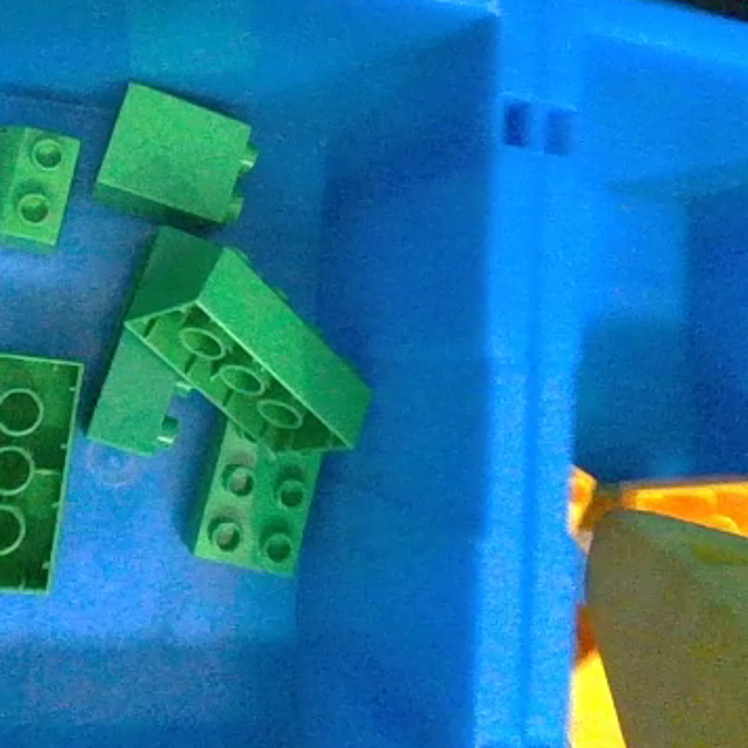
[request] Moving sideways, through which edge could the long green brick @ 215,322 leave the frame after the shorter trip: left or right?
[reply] left
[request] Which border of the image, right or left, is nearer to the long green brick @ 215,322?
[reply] left
